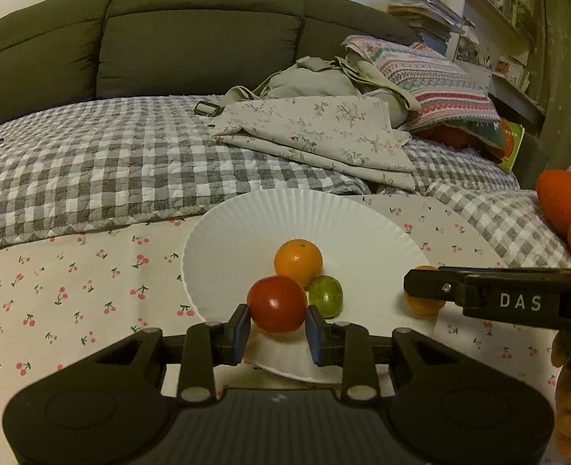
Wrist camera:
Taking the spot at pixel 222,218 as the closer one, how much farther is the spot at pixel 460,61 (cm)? 81.5 cm
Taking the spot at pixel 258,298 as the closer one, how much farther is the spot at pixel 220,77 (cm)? 51.6 cm
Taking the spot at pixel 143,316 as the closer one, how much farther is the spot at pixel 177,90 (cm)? 45.2 cm
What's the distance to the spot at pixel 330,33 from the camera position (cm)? 74.1 cm
